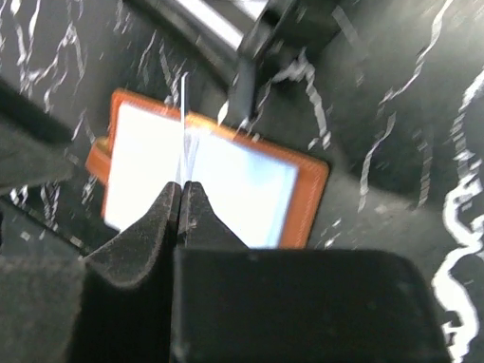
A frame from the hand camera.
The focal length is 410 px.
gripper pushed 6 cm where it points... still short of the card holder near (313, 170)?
No.
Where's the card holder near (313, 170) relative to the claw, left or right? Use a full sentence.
Relative to the gripper, the card holder near (313, 170) is on the right.
